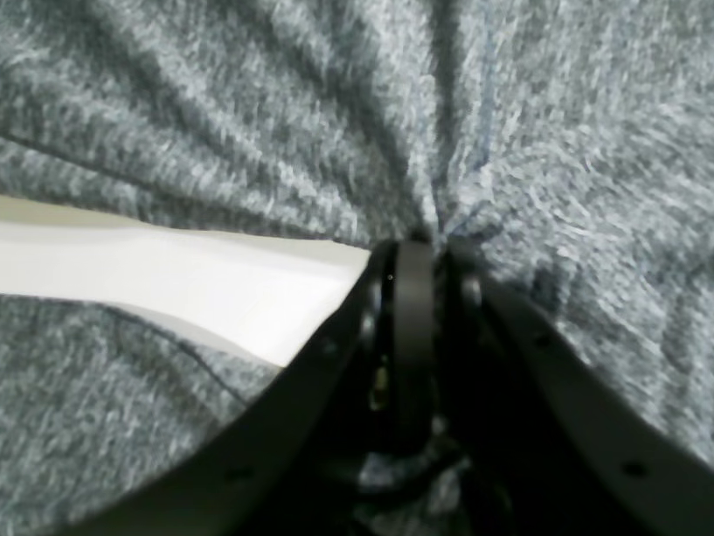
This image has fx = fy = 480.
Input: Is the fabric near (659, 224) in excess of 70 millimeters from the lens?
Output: Yes.
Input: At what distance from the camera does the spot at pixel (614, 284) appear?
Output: Around 110 millimeters.
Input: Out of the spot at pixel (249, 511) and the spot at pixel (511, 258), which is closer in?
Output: The spot at pixel (249, 511).
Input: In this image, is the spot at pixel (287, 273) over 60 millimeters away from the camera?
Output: Yes.
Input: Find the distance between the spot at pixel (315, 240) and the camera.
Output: Around 116 millimeters.
